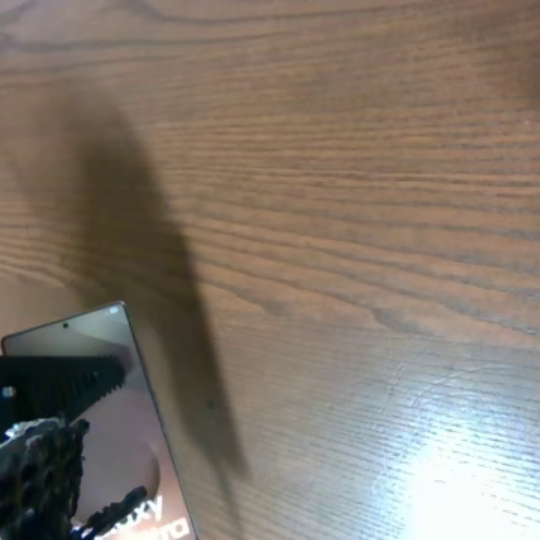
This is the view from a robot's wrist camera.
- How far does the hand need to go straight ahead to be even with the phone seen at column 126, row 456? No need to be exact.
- 16cm
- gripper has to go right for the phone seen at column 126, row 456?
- no
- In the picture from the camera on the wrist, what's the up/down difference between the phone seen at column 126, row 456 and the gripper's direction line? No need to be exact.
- down 16cm
